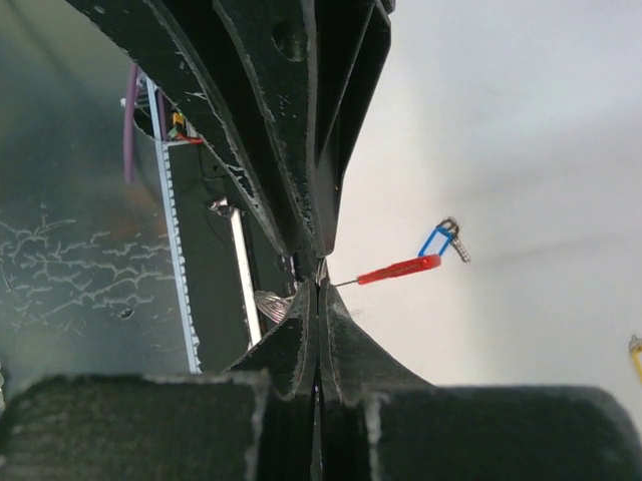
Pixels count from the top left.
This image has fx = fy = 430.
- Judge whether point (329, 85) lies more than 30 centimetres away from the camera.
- No
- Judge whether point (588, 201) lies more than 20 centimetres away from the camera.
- Yes
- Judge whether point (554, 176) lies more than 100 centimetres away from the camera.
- No
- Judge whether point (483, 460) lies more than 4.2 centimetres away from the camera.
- No
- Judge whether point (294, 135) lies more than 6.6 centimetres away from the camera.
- Yes
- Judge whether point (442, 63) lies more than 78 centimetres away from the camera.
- No
